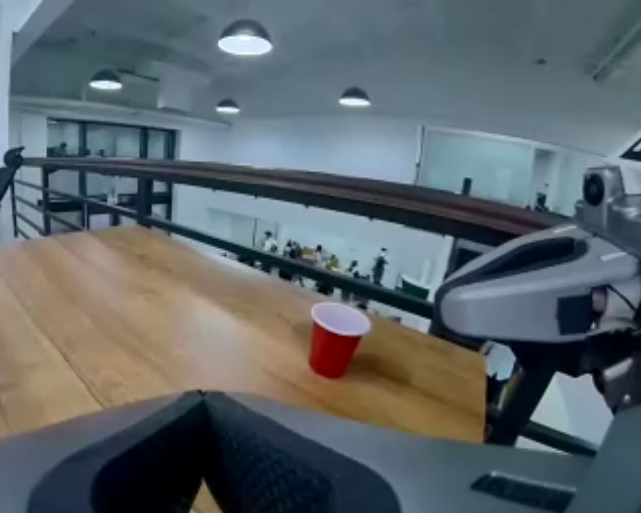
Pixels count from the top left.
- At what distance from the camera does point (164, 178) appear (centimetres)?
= 95
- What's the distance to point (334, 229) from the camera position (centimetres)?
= 561
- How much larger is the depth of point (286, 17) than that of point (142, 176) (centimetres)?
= 283
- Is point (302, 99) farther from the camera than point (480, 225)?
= yes
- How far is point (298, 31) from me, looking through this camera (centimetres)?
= 426
